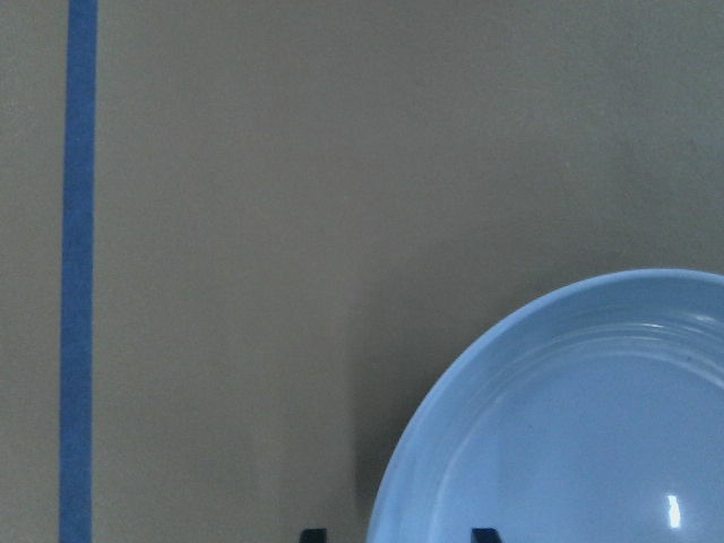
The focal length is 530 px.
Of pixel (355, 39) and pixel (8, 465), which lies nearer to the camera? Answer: Pixel (8, 465)
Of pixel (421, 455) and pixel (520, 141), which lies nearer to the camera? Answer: Pixel (421, 455)
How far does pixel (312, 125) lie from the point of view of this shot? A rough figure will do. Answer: 19 cm
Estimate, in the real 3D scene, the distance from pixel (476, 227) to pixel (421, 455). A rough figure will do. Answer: 8 cm
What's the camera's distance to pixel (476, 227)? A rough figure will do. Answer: 19 cm
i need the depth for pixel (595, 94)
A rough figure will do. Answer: 20 cm
